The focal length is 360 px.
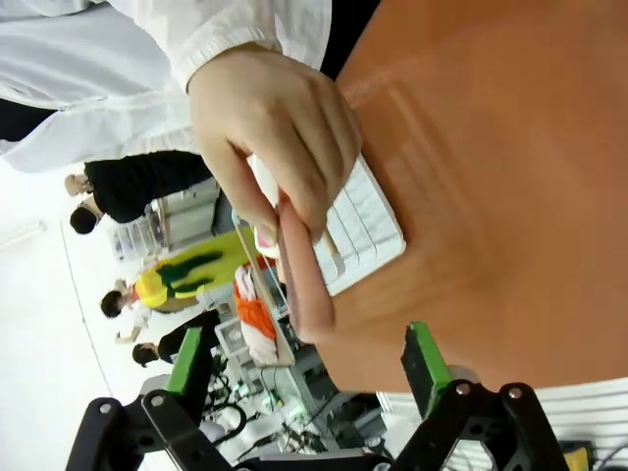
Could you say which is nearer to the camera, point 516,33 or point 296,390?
point 516,33

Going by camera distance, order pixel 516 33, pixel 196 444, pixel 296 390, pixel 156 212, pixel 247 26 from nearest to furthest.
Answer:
pixel 196 444 → pixel 247 26 → pixel 516 33 → pixel 296 390 → pixel 156 212

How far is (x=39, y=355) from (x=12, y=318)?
69.0 cm

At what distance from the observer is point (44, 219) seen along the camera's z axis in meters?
4.115

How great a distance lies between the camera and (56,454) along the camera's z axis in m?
3.118

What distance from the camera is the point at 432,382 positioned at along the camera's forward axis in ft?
0.326

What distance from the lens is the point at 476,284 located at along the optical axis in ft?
1.558

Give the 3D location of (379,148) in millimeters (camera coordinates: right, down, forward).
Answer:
(106, -155, 568)

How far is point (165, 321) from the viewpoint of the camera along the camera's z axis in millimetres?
4266

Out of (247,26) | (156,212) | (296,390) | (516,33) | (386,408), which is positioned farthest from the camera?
(156,212)

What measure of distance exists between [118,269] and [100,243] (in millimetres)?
468

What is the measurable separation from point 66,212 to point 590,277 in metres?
5.610

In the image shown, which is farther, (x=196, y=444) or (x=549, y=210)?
(x=549, y=210)

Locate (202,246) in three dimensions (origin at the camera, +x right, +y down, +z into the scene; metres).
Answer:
(-0.921, 0.031, 2.836)

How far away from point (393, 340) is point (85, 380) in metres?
4.589

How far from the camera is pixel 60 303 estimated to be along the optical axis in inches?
153.20

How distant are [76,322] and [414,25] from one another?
16.343ft

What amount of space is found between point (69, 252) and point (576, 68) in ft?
17.646

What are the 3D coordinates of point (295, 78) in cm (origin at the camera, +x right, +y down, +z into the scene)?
(-1.2, -10.8, 21.7)

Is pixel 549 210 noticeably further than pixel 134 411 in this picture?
Yes

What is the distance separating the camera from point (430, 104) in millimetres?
443

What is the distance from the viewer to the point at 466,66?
0.370m

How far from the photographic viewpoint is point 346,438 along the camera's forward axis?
1988 millimetres
